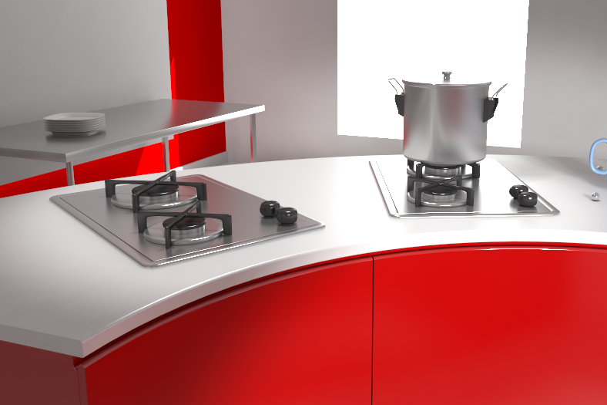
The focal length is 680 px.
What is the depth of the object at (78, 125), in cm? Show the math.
Opposite edges: (44, 125), (105, 126)
Actual span ≈ 27.2 cm
Apparent span = √((105 − 44)² + (126 − 125)²) = 61 px
Depth = focal length × actual span / apparent span = 680 × 27.2 / 61 = 303.2 cm
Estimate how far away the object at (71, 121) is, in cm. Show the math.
Opposite edges: (44, 120), (105, 120)
Actual span ≈ 27.3 cm
Apparent span = 105 − 44 = 61 px
Depth = focal length × actual span / apparent span = 680 × 27.3 / 61 = 304.3 cm
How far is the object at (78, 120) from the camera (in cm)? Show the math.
Opposite edges: (43, 118), (105, 118)
Actual span ≈ 27.3 cm
Apparent span = 105 − 43 = 62 px
Depth = focal length × actual span / apparent span = 680 × 27.3 / 62 = 299.4 cm
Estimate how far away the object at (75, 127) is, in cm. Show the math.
Opposite edges: (44, 126), (104, 128)
Actual span ≈ 26.7 cm
Apparent span = √((104 − 44)² + (128 − 126)²) = 60 px
Depth = focal length × actual span / apparent span = 680 × 26.7 / 60 = 302.6 cm
